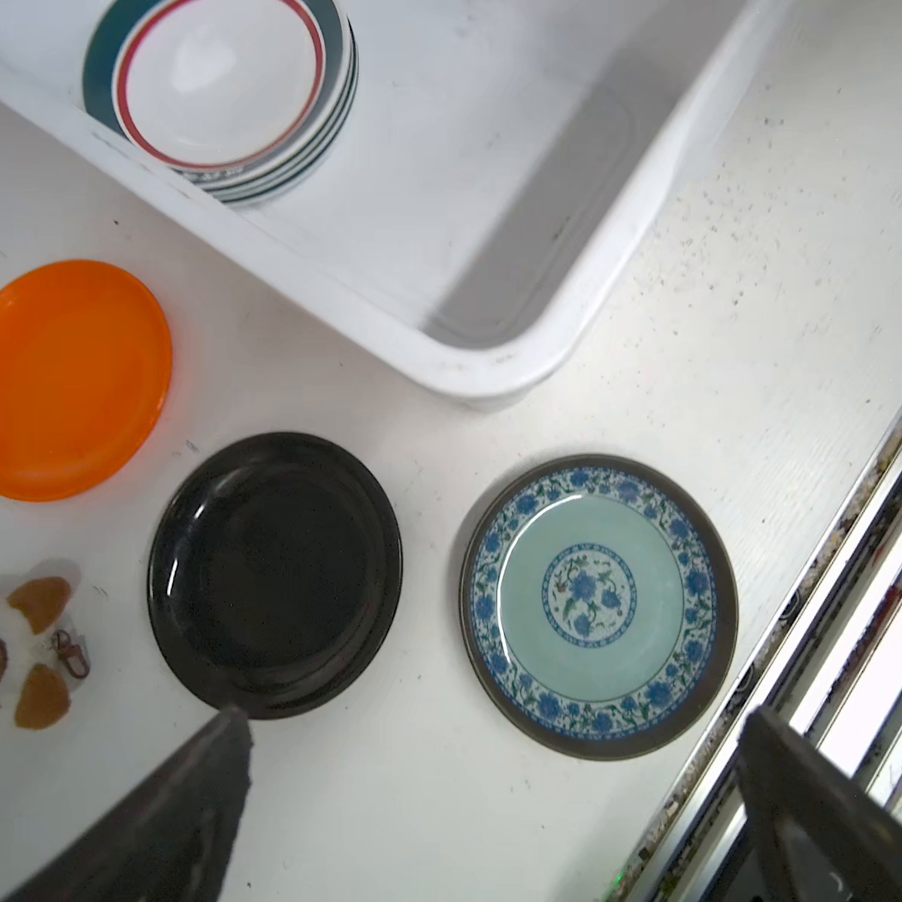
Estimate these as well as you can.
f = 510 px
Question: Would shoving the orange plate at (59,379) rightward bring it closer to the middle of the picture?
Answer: Yes.

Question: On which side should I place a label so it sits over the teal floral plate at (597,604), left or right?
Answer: Right.

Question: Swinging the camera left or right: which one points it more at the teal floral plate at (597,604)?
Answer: Right.

